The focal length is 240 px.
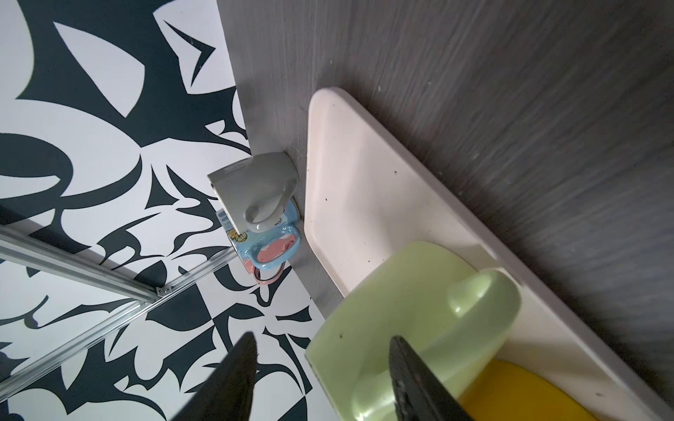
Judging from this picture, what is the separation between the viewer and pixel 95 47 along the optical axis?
0.282m

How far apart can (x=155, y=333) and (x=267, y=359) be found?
34.2 centimetres

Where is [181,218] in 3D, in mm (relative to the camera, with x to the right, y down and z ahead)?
(-349, 14, 577)

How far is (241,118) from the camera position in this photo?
0.467m

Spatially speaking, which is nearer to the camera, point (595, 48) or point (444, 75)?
point (595, 48)

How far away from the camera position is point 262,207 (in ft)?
0.938

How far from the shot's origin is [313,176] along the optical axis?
0.854 feet

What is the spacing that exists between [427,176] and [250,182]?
0.212 metres

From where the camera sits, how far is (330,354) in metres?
0.134

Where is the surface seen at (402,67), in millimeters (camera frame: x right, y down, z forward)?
(39, -68, 119)

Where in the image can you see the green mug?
(401, 309)

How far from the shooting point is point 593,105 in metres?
0.072

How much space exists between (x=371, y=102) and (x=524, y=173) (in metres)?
0.089

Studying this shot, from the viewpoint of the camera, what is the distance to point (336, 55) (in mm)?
156

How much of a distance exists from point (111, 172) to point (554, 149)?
547mm

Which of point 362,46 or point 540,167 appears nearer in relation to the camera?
point 540,167

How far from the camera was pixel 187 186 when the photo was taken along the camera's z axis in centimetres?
51.8
